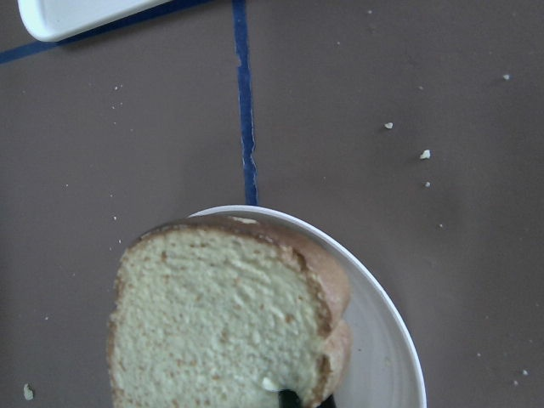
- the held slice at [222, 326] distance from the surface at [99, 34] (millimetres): 258
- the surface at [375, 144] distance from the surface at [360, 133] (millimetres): 10
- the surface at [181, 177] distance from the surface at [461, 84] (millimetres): 184
